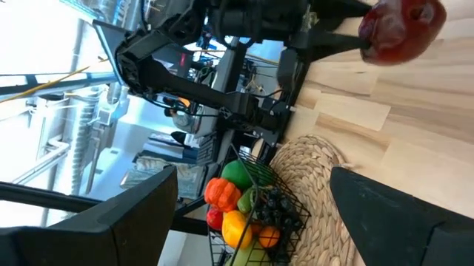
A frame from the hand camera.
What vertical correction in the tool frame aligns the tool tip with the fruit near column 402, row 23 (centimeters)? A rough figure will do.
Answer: 8 centimetres up.
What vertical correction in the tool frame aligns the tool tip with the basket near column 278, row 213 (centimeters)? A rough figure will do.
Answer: 22 centimetres down.
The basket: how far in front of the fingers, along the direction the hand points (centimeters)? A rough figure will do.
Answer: 24 centimetres.
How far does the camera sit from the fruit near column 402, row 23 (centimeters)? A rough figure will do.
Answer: 26 centimetres.
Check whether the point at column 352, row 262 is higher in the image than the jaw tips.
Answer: No.
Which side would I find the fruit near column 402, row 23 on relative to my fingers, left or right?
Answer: Right.
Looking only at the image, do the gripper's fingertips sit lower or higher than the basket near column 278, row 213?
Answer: Higher.
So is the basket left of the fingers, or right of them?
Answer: Right.
